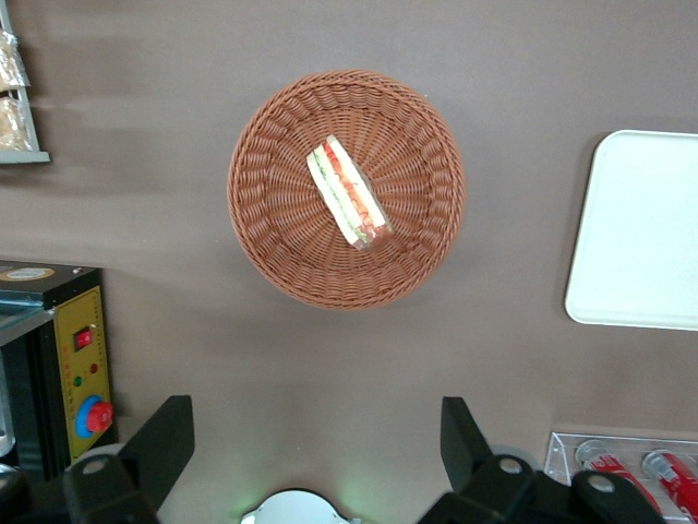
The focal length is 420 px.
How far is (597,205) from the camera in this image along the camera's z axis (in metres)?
0.566

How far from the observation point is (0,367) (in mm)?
507

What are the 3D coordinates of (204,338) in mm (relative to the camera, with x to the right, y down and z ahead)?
(-223, 108, 639)

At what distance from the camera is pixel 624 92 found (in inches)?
20.87

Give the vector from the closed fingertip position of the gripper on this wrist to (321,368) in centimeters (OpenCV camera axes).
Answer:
(-3.5, 10.1, 48.1)

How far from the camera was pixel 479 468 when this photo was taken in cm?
10.6

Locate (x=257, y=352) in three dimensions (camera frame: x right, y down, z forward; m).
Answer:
(-0.143, 0.128, 0.641)

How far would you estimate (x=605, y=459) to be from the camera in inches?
25.39

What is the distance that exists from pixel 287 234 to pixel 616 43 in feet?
1.567

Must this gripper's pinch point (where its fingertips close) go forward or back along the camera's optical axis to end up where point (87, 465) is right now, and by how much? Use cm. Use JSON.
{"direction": "back", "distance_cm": 6.0}

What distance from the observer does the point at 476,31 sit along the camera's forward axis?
1.698ft

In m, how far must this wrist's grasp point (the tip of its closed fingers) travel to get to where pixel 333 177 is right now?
0.357

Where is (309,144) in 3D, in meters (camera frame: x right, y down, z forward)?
(-0.056, -0.159, 0.548)

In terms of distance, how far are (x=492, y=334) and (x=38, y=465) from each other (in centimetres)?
63.4

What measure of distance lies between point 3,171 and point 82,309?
0.222 metres

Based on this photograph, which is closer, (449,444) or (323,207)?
(449,444)

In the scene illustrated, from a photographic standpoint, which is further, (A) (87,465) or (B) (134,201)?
(B) (134,201)

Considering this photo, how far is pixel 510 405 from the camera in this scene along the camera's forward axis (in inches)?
25.64

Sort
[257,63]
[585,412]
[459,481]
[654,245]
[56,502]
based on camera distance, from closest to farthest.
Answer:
[56,502]
[459,481]
[257,63]
[654,245]
[585,412]

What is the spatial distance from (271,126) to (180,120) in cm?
13.4

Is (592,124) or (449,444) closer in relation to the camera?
(449,444)

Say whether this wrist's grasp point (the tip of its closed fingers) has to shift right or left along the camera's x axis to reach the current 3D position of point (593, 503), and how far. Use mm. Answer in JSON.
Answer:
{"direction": "right", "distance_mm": 64}

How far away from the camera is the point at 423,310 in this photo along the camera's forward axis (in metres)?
0.615

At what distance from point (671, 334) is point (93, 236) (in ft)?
2.782

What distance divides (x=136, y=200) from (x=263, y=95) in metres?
0.229

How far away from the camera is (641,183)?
55.7 cm

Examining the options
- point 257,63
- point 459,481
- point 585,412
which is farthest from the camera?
point 585,412
